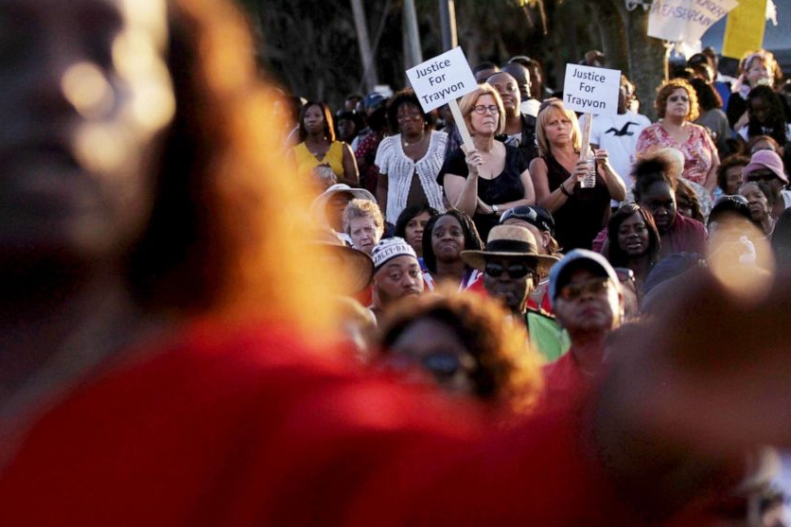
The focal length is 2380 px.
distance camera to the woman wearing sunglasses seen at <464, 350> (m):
5.13
